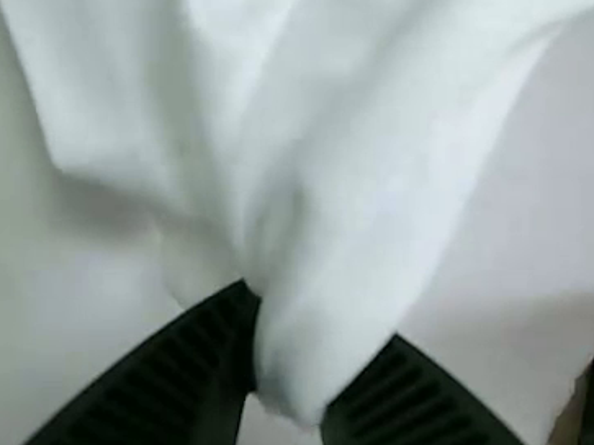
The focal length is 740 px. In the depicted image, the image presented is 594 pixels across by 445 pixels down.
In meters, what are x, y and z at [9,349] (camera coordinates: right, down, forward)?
(-0.069, 0.030, 0.182)

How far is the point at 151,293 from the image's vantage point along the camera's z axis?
0.582 ft

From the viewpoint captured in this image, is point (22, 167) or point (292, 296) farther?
point (22, 167)

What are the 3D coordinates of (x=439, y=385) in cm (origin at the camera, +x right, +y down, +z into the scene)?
(2.2, 2.5, 11.4)

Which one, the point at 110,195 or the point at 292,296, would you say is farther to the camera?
the point at 110,195

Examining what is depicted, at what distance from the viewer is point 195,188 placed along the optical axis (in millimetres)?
158

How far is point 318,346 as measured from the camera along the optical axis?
4.96 inches

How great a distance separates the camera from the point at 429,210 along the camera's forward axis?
0.445 ft

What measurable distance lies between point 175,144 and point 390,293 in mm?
56

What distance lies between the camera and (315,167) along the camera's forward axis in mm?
131

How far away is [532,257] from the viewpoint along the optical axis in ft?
0.608

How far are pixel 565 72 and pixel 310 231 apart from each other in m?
0.074

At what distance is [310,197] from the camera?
0.129 m

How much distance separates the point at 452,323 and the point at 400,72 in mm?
84

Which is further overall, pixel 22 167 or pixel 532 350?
pixel 532 350

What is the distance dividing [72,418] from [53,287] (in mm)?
75

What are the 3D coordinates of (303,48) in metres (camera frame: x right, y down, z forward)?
(0.001, -0.033, 0.140)

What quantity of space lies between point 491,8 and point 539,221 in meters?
0.066

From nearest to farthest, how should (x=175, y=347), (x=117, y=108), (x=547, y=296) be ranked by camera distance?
1. (x=175, y=347)
2. (x=117, y=108)
3. (x=547, y=296)

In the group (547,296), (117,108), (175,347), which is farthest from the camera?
(547,296)

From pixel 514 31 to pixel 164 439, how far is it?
9.4cm

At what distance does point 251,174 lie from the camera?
14.1 cm

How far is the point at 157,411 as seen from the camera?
0.108 metres
